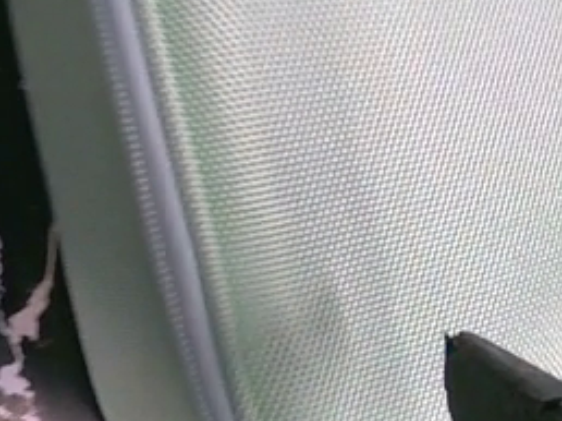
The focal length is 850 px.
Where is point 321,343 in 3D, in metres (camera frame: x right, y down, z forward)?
(0.008, 0.027, 0.172)

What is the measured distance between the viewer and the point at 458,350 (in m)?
0.14

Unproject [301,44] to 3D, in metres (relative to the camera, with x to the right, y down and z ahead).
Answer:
(0.004, -0.033, 0.170)

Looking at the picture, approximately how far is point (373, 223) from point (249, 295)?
3.1 cm

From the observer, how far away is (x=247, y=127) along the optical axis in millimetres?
164

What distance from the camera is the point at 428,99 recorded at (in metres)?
0.18

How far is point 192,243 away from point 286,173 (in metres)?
0.02

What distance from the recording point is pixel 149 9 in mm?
157

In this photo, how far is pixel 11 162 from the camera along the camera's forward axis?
23.4cm

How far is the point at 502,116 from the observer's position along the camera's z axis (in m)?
0.19

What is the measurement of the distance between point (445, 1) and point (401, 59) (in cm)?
1.8

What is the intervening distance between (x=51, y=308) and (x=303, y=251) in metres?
0.10

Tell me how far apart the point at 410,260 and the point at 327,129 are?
3.4 centimetres

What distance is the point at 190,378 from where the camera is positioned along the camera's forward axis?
0.545 ft

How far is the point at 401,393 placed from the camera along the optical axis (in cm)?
18.1

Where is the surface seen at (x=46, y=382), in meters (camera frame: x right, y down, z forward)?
(-0.067, 0.049, 0.238)

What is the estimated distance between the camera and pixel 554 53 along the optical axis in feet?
0.67

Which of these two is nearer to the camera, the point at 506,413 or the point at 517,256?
the point at 506,413

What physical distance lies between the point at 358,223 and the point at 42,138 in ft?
0.33
